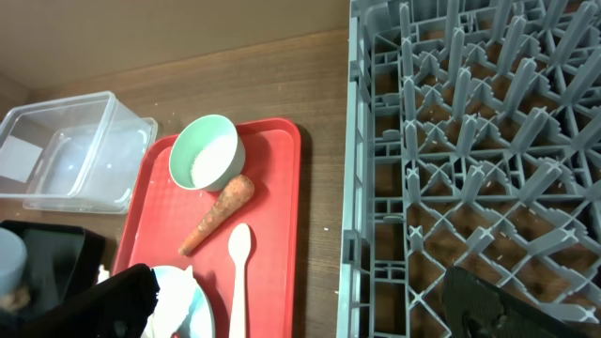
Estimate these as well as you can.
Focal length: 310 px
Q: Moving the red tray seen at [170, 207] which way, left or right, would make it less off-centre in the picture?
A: Right.
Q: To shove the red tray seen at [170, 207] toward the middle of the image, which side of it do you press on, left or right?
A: Left.
